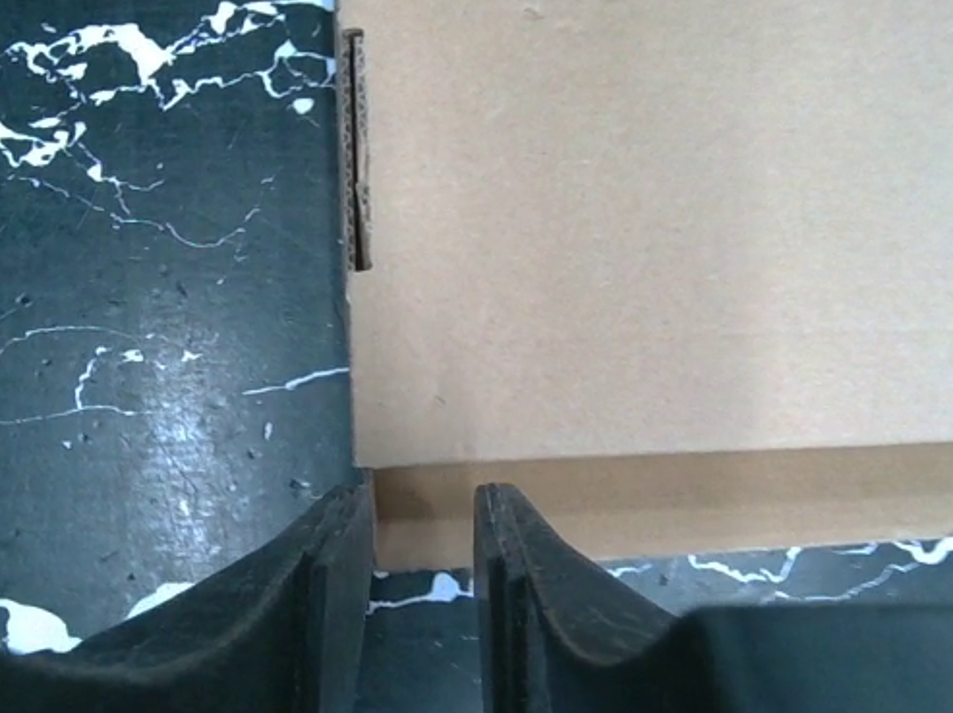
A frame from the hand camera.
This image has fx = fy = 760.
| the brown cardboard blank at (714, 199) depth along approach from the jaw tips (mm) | 56 |
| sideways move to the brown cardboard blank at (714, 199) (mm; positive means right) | 64 |
